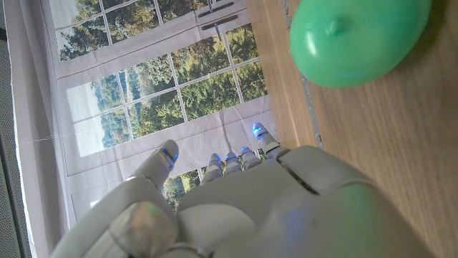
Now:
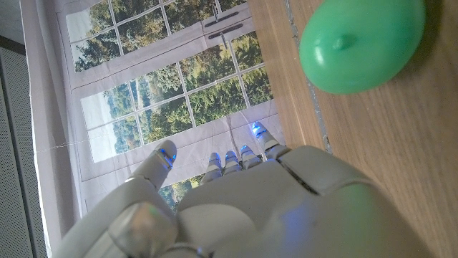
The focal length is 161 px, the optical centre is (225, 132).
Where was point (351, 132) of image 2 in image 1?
[344, 130]
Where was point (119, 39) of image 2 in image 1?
[108, 27]
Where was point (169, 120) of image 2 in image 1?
[159, 114]
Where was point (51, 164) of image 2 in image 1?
[34, 157]
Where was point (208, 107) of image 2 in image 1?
[200, 102]
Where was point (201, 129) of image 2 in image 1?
[193, 124]
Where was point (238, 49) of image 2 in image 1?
[233, 42]
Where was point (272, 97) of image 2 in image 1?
[266, 93]
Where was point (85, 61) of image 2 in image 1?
[71, 50]
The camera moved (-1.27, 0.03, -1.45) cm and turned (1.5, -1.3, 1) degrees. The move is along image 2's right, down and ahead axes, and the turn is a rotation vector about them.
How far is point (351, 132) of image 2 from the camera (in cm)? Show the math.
Same point in image 1: (344, 130)
Lens distortion: small
With the camera's turn undone = (344, 130) rotated by (-1.5, 1.3, -1) degrees = (350, 132)
Disparity in x = 350 - 351 = -1 px, too small to triangulate
Depth by eye ≈ 20.0 cm
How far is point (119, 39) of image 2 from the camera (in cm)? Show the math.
Same point in image 1: (108, 27)
Lens distortion: small, but non-square pixels can throw off triangulation
Depth by eye ≈ 60.8 cm
